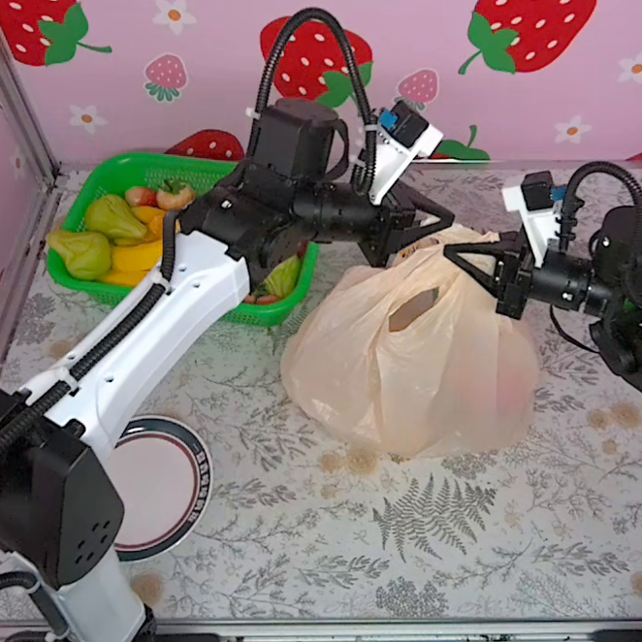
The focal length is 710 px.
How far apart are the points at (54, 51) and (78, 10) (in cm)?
9.1
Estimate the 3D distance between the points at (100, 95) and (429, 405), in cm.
73.6
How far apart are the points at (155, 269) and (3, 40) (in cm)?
72.4
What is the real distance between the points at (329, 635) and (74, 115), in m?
0.880
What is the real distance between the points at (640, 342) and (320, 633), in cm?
47.7
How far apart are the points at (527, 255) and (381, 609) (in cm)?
43.1
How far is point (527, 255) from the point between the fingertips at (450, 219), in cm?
8.7
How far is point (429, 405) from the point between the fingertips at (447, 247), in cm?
18.5
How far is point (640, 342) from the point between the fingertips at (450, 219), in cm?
21.6
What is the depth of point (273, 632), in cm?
79.0
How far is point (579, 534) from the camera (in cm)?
84.7
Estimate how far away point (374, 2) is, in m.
1.030
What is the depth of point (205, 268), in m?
0.539
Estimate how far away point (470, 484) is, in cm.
88.8
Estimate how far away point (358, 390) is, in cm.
82.2
